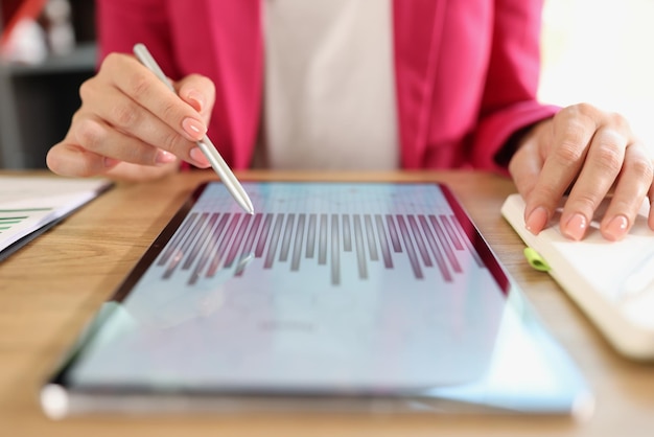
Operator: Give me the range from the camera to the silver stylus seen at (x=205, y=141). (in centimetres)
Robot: 50.3 centimetres.
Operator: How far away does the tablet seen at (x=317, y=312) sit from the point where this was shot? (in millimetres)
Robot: 376 millimetres.
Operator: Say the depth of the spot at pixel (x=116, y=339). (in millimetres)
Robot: 356 millimetres.
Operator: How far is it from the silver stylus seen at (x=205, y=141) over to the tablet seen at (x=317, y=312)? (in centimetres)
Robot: 17.0 centimetres.
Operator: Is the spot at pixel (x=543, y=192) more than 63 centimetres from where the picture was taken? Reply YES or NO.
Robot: NO.
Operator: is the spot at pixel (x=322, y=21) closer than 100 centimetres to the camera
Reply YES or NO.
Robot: YES.
